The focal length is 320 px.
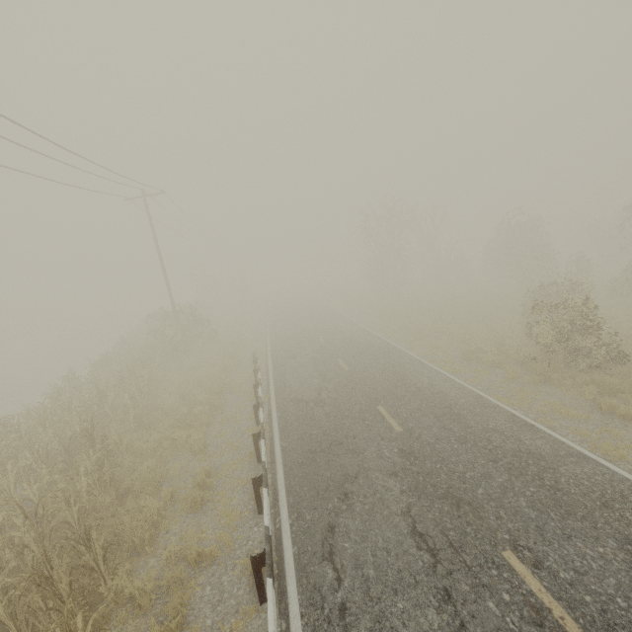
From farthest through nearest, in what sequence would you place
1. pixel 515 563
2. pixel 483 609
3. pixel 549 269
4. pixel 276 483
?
pixel 549 269 → pixel 276 483 → pixel 515 563 → pixel 483 609

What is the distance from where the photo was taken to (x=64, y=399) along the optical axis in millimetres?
14664

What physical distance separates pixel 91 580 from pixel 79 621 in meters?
2.08

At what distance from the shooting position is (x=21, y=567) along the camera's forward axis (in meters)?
6.19

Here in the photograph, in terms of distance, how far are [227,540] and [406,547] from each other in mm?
3653

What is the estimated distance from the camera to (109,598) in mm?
5391

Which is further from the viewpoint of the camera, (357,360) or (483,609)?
(357,360)

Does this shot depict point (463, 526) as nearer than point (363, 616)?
No

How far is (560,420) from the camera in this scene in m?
9.22

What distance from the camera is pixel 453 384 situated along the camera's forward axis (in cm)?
1209

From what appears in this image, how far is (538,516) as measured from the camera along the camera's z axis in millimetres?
5926

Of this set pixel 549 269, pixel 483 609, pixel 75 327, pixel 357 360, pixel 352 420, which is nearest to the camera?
pixel 483 609

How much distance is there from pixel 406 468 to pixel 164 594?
5.54m

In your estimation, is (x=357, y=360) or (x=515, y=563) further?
(x=357, y=360)

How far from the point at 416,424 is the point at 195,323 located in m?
19.5

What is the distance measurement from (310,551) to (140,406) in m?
11.5

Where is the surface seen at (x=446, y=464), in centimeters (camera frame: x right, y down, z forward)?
(317, 360, 766)

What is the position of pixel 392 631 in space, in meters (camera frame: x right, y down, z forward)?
(1.10, 4.52, 4.53)

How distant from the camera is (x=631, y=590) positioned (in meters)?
4.56

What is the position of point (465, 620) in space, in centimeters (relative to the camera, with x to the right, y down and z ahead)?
(213, 433, 449)

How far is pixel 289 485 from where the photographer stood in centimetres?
793

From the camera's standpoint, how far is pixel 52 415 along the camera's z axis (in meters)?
12.1

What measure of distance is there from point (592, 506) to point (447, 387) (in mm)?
5917
